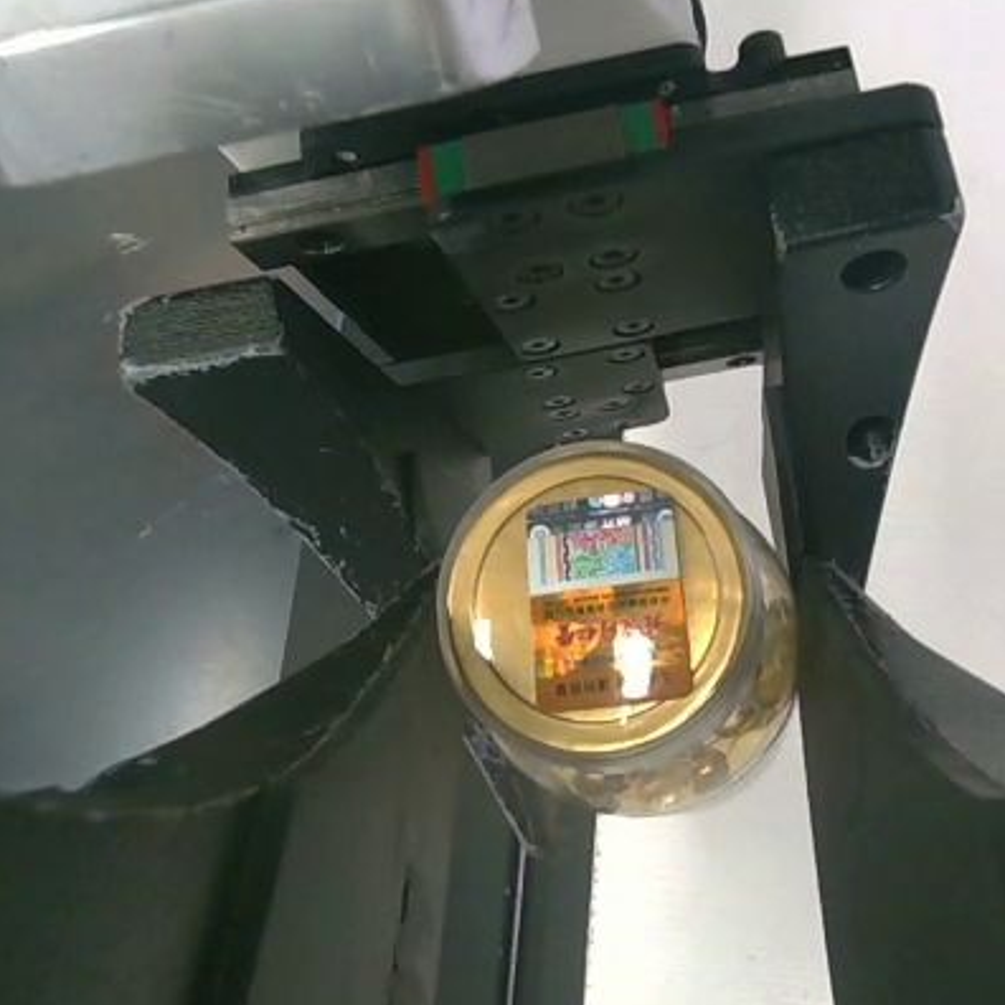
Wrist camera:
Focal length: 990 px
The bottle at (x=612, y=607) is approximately 5.6 centimeters in width.
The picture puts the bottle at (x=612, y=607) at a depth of 12.8 centimeters.
